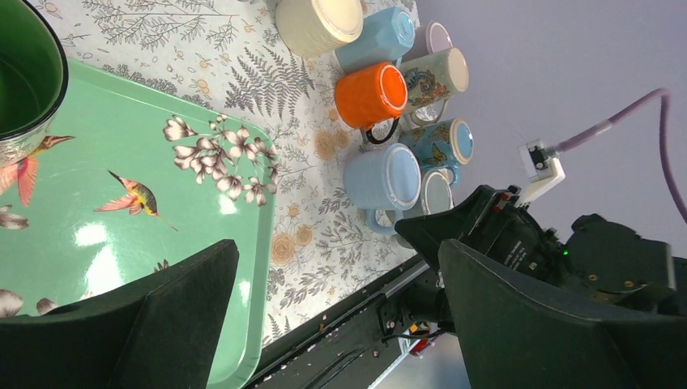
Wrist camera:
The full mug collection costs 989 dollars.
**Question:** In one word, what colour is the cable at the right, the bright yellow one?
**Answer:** Purple

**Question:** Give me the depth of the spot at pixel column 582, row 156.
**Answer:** The range from the camera to the spot at pixel column 582, row 156 is 0.688 metres.

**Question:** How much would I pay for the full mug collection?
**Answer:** The full mug collection costs 989 dollars.

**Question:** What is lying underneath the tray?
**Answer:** A patterned floral tablecloth.

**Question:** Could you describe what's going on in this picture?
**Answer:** A green tray decorated with birds and flowers sits on a floral-patterned surface, with a dark green cup at its left. Several mugs in different colours are grouped along the edge of the surface. Dark gripper fingers reach in from the bottom, and another black robotic device with a purple cable is at the right.

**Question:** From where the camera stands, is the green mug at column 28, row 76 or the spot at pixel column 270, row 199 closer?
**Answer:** Weighing the green mug at column 28, row 76 against the spot at pixel column 270, row 199 for camera distance, the nearer is the green mug at column 28, row 76.

